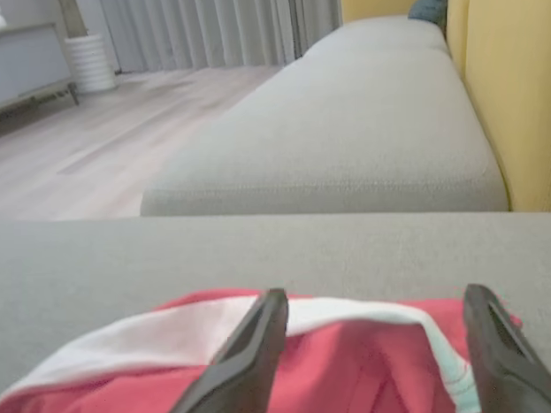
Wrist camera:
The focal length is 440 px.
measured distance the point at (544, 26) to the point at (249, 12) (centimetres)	358.3
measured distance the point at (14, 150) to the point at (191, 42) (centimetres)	205.9
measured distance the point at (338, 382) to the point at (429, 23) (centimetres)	232.0
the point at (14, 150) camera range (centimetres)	240.3
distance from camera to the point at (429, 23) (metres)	2.143
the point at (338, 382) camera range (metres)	0.163
